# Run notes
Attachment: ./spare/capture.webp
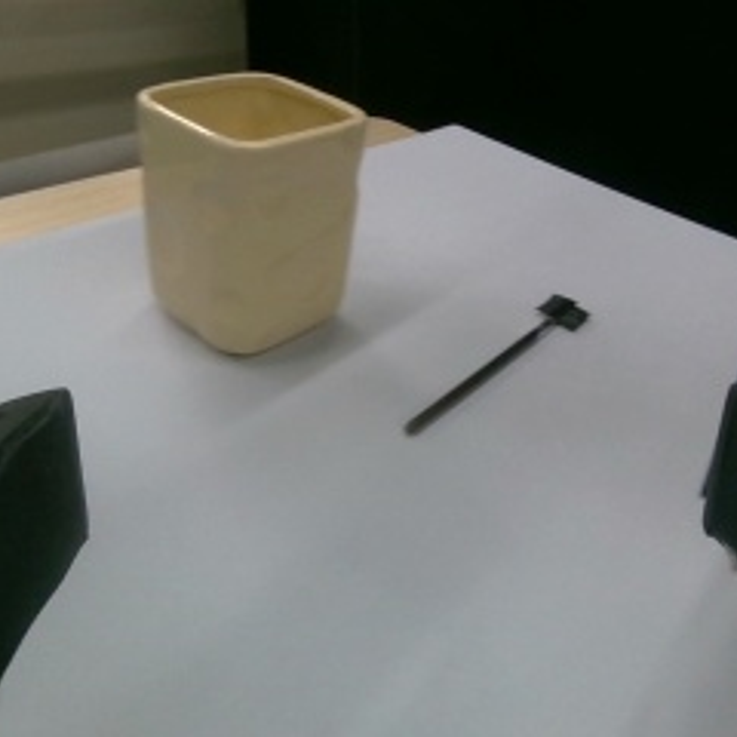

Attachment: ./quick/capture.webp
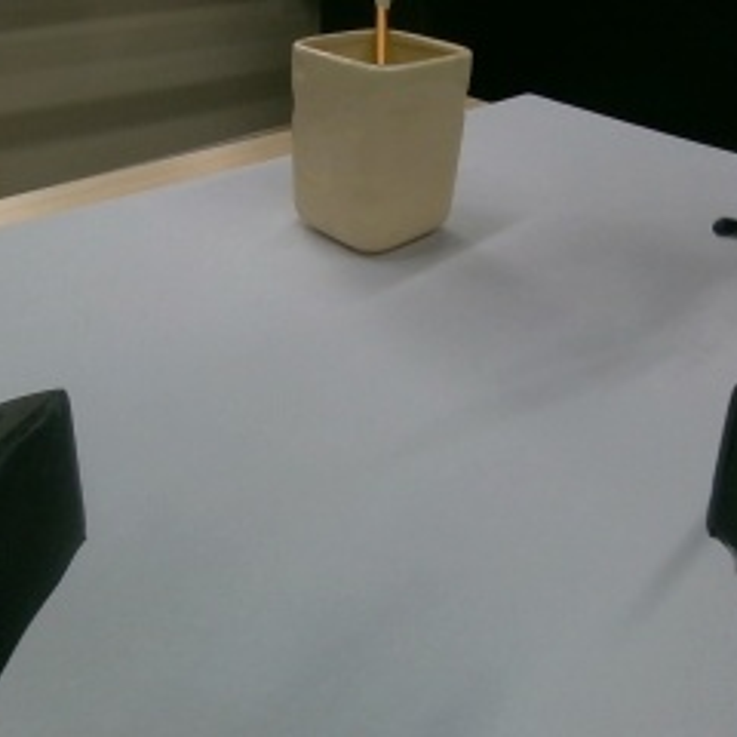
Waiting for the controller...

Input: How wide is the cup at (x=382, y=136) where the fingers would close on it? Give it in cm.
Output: 9.8 cm
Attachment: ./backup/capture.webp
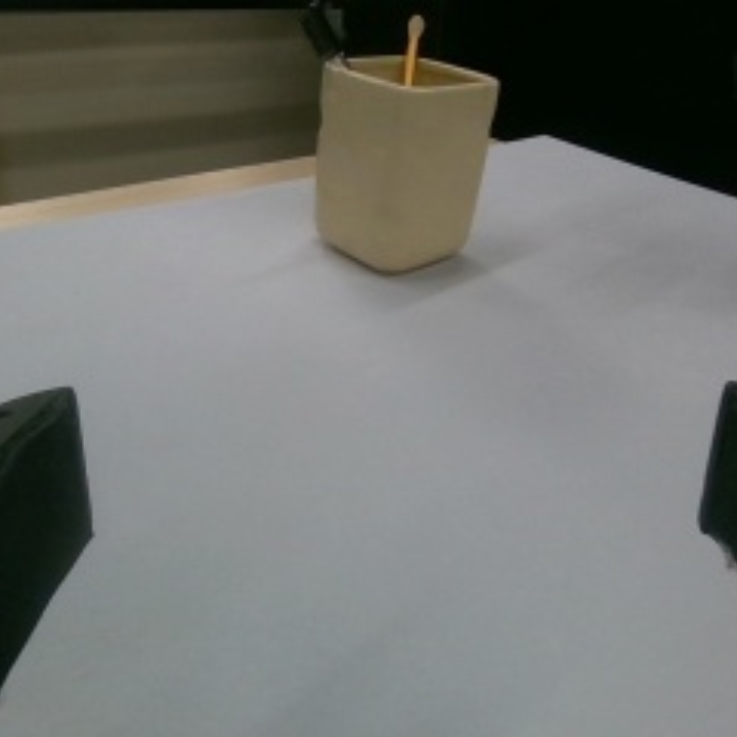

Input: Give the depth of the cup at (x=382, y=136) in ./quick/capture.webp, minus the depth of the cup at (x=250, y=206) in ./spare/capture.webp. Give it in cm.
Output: 8.5 cm
